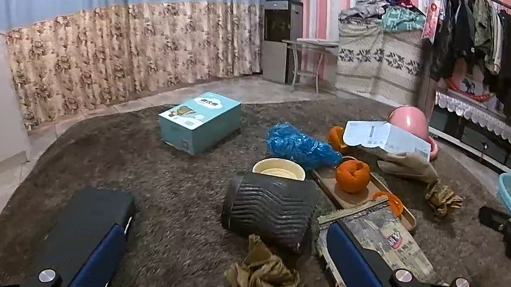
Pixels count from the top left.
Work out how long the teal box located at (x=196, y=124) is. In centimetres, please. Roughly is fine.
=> Looks like 13 cm.
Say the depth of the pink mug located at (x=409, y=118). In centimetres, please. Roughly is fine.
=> I'd estimate 30 cm.
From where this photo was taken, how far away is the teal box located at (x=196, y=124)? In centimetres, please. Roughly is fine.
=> 32 cm or so.
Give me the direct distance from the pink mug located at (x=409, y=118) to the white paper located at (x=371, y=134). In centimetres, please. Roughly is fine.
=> Somewhere around 8 cm.
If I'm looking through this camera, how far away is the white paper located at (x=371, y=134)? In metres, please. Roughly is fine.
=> 0.31 m from the camera.
